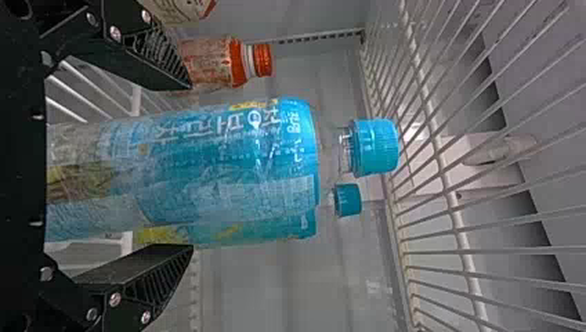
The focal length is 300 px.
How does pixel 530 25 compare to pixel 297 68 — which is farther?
pixel 297 68

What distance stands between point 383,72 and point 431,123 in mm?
157

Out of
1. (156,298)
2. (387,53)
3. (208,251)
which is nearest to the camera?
(156,298)

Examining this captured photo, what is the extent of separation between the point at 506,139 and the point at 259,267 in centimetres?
39.0

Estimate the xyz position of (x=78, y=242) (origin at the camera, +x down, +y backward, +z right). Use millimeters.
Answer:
(56, -211, -156)

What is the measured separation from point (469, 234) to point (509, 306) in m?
0.26

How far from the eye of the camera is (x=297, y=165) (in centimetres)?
13.8

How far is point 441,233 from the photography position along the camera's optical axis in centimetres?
27.8

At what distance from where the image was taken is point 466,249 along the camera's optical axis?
0.779 feet

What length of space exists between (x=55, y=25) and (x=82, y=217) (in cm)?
9.4

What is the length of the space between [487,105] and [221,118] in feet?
1.58

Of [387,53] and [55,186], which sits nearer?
[55,186]

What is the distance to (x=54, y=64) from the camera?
95 mm

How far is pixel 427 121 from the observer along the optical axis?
28.0 centimetres

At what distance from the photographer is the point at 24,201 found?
80mm

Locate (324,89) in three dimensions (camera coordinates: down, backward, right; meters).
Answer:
(-0.124, -0.496, 0.043)

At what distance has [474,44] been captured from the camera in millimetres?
482

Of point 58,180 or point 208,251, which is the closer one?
point 58,180

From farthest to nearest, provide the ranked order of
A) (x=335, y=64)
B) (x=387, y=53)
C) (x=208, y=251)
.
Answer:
(x=335, y=64)
(x=208, y=251)
(x=387, y=53)

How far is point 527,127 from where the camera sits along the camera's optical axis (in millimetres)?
411

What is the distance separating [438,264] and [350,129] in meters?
0.35

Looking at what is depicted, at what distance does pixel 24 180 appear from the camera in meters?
0.08

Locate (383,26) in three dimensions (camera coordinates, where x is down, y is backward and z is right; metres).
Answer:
(-0.179, -0.388, 0.111)
